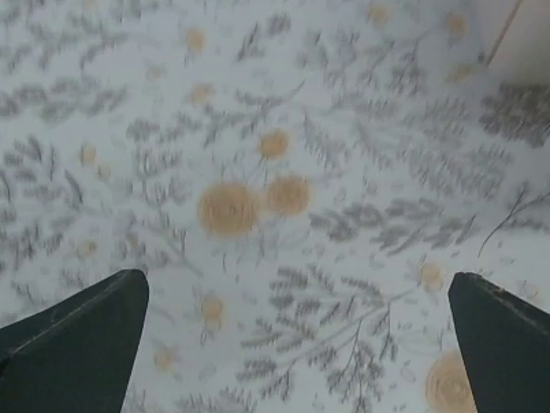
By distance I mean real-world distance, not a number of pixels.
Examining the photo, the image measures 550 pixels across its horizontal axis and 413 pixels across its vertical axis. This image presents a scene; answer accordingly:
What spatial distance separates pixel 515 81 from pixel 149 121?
260 millimetres

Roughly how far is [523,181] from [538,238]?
40 millimetres

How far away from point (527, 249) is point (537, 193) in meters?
0.04

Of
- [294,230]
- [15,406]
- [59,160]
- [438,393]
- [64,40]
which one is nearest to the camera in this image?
[15,406]

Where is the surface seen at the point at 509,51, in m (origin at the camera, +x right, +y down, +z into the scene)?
(0.156, -0.103, 0.350)

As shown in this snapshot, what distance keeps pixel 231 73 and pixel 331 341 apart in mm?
203

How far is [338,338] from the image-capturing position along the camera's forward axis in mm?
325

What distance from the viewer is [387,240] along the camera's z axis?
0.34 m

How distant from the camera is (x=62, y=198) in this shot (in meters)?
0.37

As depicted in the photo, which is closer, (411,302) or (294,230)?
(411,302)

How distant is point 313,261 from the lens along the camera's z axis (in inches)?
13.48

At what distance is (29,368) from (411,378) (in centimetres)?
26.6

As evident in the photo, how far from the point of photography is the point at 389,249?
341mm

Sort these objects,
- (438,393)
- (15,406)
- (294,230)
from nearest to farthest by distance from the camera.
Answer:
(15,406) < (438,393) < (294,230)

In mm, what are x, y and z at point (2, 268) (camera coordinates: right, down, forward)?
(-177, 41, 355)

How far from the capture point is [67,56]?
40.9cm

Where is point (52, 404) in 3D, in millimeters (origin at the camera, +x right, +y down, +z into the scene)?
(-40, 36, 97)

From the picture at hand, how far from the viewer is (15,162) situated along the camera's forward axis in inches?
15.01

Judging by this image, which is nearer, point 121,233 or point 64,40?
point 121,233

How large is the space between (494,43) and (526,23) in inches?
1.53

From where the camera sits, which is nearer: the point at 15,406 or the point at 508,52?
the point at 15,406

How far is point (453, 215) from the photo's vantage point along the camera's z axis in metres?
0.35

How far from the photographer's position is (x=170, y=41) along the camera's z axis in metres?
0.41
